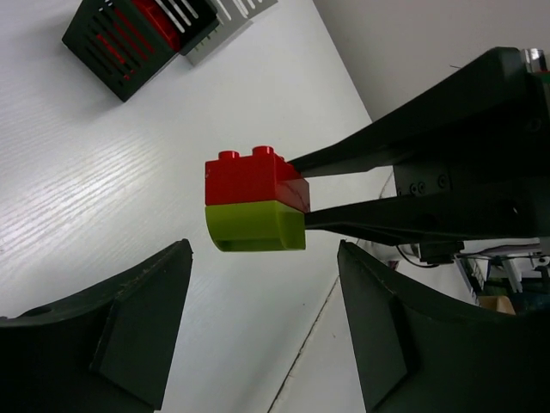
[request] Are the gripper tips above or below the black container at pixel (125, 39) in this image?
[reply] below
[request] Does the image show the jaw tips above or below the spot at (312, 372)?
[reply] above
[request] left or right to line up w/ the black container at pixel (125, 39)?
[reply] left
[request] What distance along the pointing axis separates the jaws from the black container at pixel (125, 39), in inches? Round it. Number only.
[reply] 8
